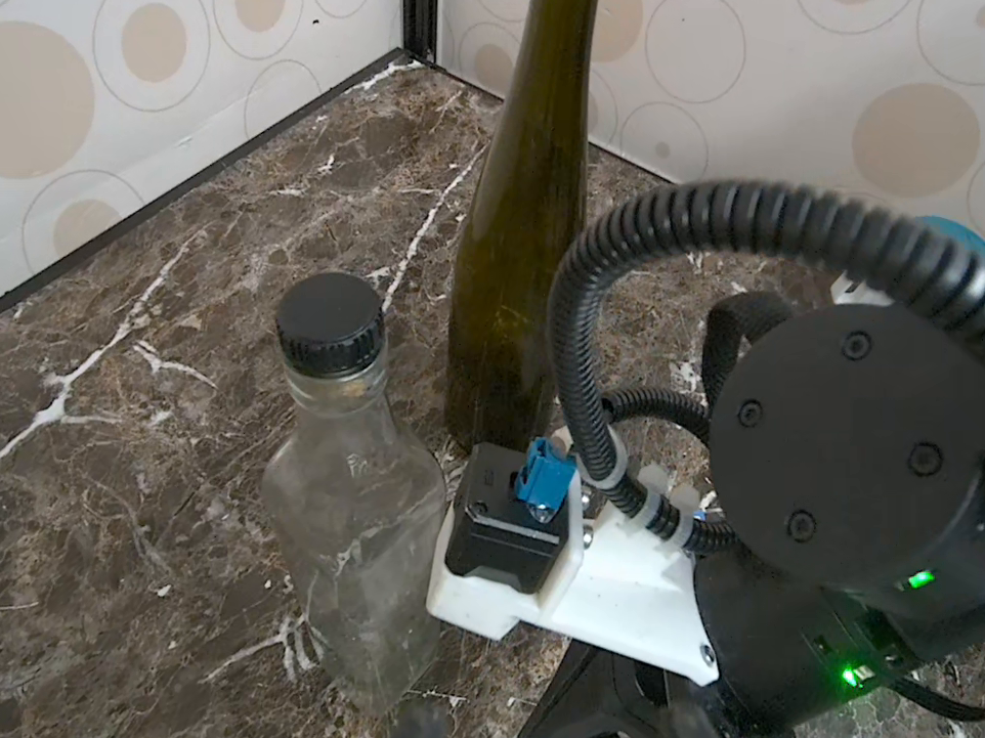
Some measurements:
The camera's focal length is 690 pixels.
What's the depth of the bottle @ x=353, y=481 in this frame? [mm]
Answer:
229 millimetres.
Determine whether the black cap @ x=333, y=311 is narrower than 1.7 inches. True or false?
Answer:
True.
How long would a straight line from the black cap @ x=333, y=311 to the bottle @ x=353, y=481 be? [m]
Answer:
0.065 metres.
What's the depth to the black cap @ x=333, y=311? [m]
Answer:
0.188 metres.
